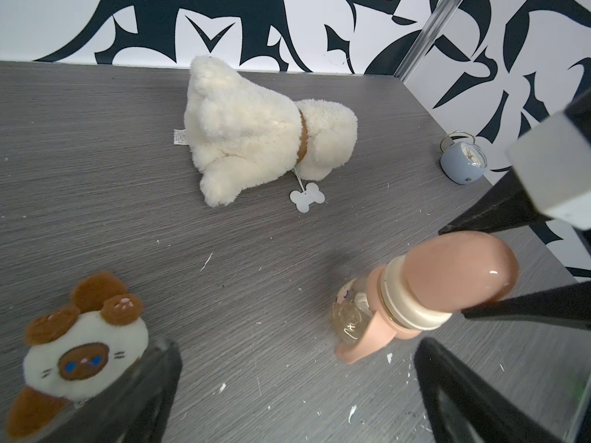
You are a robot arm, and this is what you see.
| the cream plush dog seen at (253, 133) alignment move from the gripper axis | left: 4.5 cm / up: 3.7 cm |
| the small brown-and-white plush toy seen at (85, 342) lateral side relative to the gripper | left |
